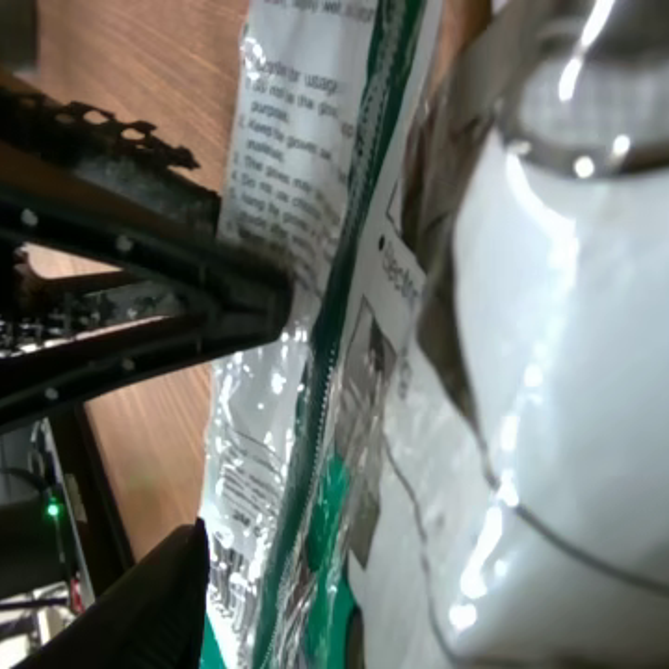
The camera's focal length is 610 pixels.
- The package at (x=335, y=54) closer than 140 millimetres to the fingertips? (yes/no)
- yes
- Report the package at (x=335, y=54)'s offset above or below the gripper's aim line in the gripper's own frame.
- 72 millimetres up
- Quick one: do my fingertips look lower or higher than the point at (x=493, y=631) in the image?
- higher
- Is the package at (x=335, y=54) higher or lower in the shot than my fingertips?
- higher
